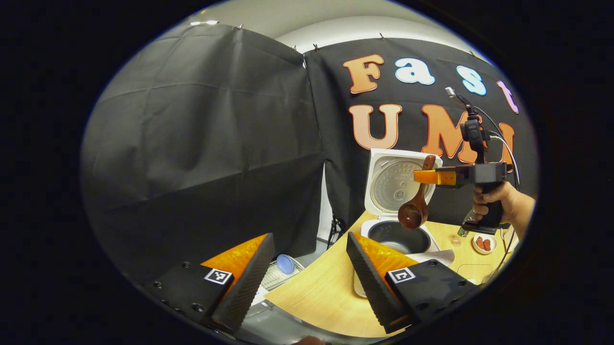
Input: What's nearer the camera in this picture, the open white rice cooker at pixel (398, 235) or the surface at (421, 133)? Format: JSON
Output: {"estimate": "open white rice cooker at pixel (398, 235)"}
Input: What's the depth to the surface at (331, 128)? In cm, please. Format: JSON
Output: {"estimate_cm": 105.0}
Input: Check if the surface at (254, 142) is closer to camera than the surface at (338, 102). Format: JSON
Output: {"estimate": true}
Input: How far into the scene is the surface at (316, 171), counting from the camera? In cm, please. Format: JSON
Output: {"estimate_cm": 106.0}
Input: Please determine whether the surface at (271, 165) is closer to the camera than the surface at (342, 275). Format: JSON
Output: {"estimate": false}
